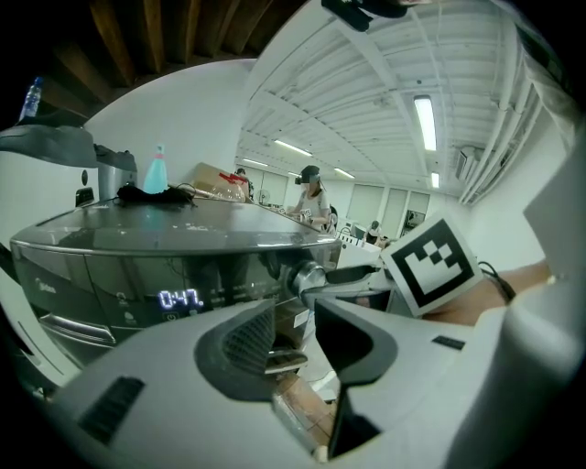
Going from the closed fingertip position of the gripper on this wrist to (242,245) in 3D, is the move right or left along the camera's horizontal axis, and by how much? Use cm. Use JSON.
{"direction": "left", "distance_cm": 6.9}

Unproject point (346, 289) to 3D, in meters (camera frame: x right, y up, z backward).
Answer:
(0.054, -0.060, -0.135)

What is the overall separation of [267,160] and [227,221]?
19.069 ft

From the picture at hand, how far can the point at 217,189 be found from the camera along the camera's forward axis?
2.689 feet

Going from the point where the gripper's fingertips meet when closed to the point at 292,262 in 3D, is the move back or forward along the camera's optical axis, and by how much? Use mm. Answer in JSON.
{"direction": "forward", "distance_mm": 86}

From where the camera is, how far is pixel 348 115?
1976mm

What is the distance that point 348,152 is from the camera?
3453 millimetres

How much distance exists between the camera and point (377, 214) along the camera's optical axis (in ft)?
15.714

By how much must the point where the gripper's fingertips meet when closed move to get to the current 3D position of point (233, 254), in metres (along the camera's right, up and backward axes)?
(-0.074, 0.030, -0.028)

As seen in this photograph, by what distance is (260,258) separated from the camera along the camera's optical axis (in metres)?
0.160

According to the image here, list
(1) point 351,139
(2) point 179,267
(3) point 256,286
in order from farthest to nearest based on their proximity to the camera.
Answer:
(1) point 351,139
(3) point 256,286
(2) point 179,267

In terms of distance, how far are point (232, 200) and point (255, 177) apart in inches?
219.55

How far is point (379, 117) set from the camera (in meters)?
1.733

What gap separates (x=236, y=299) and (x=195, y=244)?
8.0 cm

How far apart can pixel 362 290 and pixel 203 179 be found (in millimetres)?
1472

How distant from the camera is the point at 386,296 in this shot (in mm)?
107

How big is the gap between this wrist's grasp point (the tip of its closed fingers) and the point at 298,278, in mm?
90

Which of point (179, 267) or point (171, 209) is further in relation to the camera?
point (171, 209)

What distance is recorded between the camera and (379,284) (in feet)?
0.363

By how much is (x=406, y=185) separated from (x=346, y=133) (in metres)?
3.716

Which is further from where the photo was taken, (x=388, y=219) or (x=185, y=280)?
(x=388, y=219)

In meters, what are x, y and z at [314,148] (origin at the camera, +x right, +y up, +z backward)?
(0.581, 2.548, -3.813)

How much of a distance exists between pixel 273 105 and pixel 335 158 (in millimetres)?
2852

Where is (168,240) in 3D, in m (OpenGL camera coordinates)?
(-0.135, -0.008, -0.116)

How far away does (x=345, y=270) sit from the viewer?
0.215m

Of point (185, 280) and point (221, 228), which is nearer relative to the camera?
point (185, 280)

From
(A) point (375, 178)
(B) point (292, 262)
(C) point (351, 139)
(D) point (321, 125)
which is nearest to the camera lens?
(B) point (292, 262)
